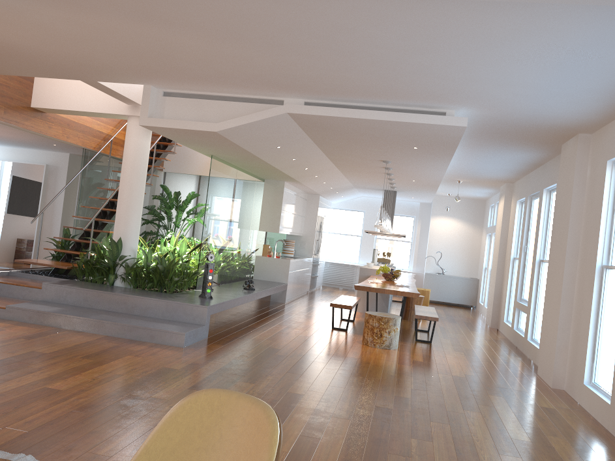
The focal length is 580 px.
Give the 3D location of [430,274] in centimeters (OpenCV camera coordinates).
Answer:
(304, 110, 1439)

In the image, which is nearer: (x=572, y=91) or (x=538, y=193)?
(x=572, y=91)

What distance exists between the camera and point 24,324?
6.18 metres

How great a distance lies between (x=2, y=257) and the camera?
1117 centimetres

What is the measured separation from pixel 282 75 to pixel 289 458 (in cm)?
329

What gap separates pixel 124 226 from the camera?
7.44 meters

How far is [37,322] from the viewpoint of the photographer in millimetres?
6250

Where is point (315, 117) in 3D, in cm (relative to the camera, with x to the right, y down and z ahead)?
(8, -118, 598)

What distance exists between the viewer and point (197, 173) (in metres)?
11.8

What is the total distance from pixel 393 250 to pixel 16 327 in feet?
36.1

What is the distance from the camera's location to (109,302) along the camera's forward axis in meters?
6.75

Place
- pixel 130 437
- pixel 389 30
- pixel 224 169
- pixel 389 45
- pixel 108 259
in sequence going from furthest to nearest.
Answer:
1. pixel 224 169
2. pixel 108 259
3. pixel 389 45
4. pixel 389 30
5. pixel 130 437

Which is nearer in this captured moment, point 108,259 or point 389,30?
point 389,30

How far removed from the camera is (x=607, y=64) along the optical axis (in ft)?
13.1

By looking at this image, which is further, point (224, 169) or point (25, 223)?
point (25, 223)

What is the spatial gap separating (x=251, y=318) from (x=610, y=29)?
6195 mm

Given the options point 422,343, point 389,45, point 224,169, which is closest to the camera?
point 389,45

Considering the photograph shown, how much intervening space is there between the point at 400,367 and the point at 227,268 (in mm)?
3954

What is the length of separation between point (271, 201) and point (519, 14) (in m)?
7.83

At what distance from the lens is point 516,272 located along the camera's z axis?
9869mm

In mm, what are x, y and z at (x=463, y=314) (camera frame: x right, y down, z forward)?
(3366, 1816, 12531)

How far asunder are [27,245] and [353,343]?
7118 millimetres

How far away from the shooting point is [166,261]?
8.19 meters
